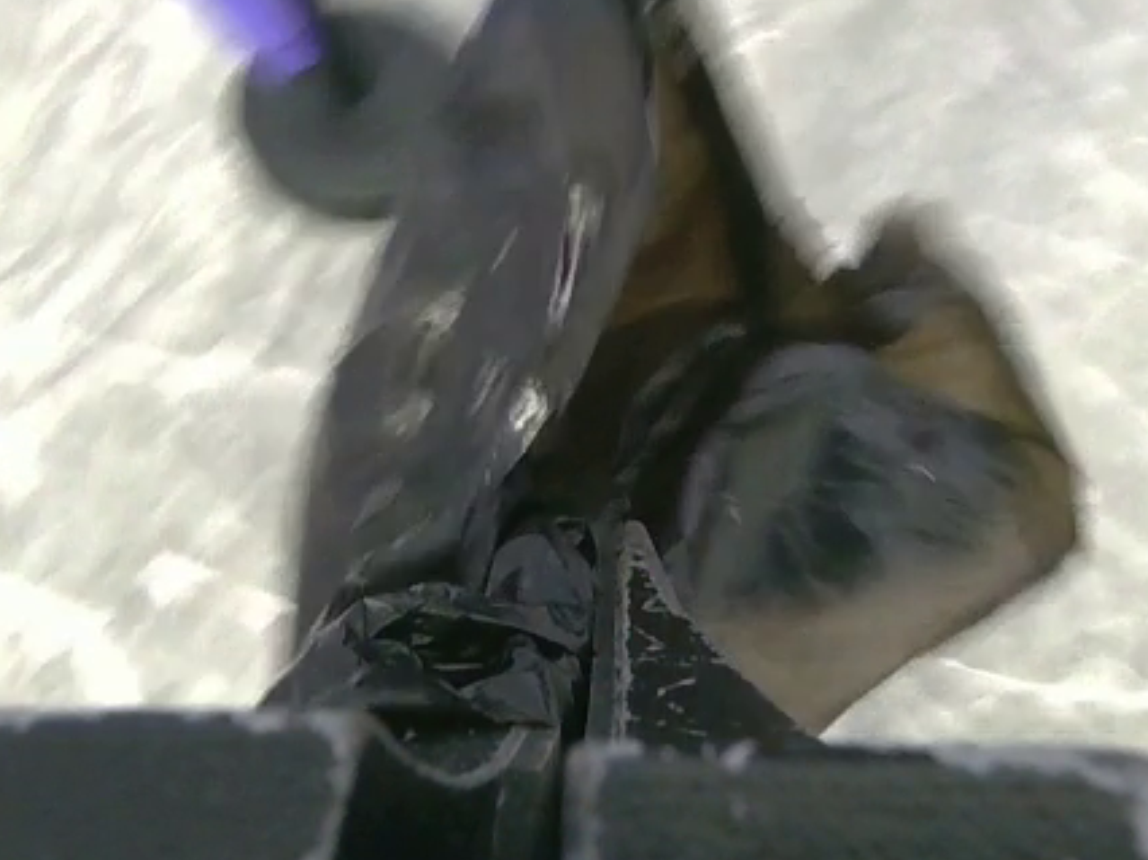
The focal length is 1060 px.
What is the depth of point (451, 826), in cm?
4.4
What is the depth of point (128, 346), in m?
0.458
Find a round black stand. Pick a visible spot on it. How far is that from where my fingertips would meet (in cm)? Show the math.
Where the fingertips would meet: pixel (609, 542), depth ≈ 14.9 cm
Round black stand: pixel (340, 160), depth ≈ 47.5 cm
Ahead = object depth - fingertip depth = 47.5 - 14.9 = 32.6 cm
Right of the fingertips ≈ -13.4 cm
Down from the fingertips ≈ -13.3 cm
Straight-line distance = √(ahead² + right² + down²) = √(32.6² + (-13.4)² + (-13.3)²) = 37.7 cm
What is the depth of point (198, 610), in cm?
42.7
